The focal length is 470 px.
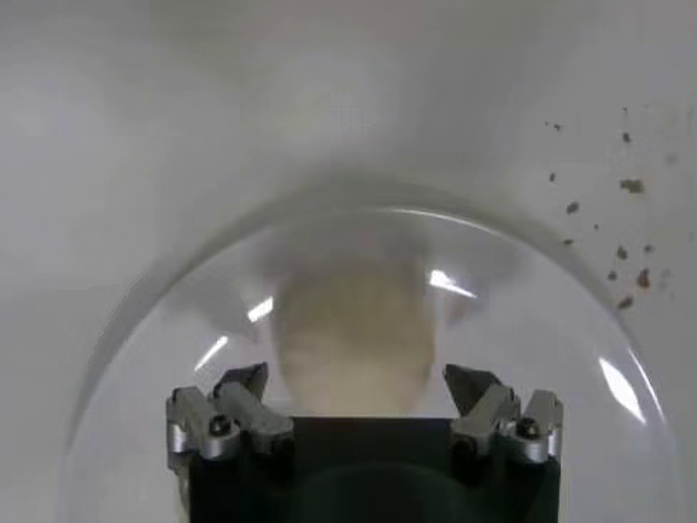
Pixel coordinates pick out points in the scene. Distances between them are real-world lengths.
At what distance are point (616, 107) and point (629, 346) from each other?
132 millimetres

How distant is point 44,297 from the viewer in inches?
9.02

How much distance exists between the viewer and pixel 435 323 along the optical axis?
24.2 centimetres

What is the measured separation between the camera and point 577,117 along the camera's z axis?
0.853 feet

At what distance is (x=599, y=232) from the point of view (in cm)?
25.7

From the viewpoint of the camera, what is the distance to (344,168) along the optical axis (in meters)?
0.245

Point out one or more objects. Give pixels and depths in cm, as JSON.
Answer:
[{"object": "cream-white dough bun", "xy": [351, 343], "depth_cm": 23.8}]

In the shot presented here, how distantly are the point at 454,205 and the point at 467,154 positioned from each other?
0.029m

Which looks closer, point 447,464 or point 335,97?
point 447,464

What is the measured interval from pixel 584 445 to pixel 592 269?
0.094 meters

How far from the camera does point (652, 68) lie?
266mm

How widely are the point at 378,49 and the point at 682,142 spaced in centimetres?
17.9

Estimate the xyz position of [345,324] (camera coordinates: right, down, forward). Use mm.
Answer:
(-2, 32, 238)

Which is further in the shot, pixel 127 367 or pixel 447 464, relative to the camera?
pixel 127 367

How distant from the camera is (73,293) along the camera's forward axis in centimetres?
23.0

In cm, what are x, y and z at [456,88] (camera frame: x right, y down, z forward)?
(5.9, -9.4, 25.4)

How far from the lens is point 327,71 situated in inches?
9.74

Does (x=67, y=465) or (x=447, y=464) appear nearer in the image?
(x=447, y=464)
